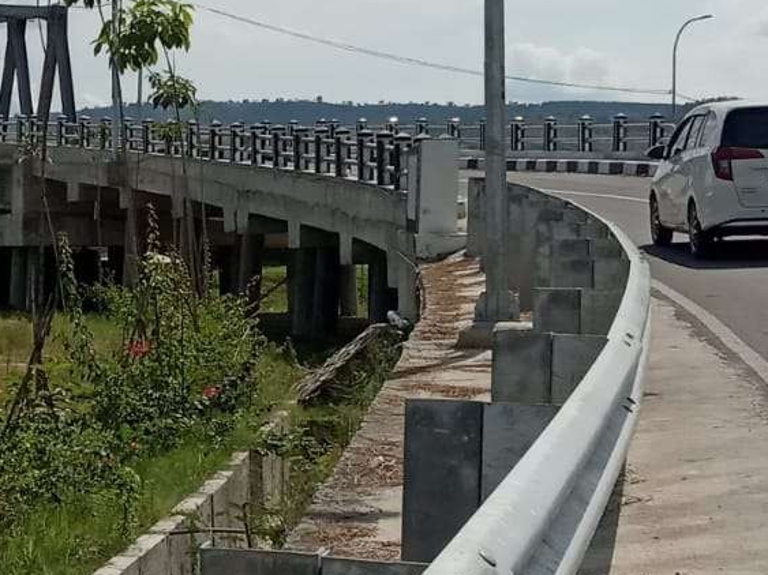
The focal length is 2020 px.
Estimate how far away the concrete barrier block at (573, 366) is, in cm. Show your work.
Edges: (559, 334), (559, 406)
Actual size ≈ 23.0 cm
Size in the image = 406 − 334 = 72 px
Depth = focal length × actual size ÷ size in the image = 2020 × 23.0 ÷ 72 = 645.3 cm
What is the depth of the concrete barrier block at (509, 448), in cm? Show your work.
Edges: (487, 403), (487, 498)
Actual size ≈ 25.3 cm
Size in the image = 498 − 403 = 95 px
Depth = focal length × actual size ÷ size in the image = 2020 × 25.3 ÷ 95 = 538.0 cm
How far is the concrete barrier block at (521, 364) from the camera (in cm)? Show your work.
Edges: (521, 325), (521, 404)
Actual size ≈ 25.2 cm
Size in the image = 404 − 325 = 79 px
Depth = focal length × actual size ÷ size in the image = 2020 × 25.2 ÷ 79 = 644.4 cm
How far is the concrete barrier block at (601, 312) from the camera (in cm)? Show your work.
Edges: (601, 289), (601, 339)
Actual size ≈ 25.2 cm
Size in the image = 339 − 289 = 50 px
Depth = focal length × actual size ÷ size in the image = 2020 × 25.2 ÷ 50 = 1018.1 cm
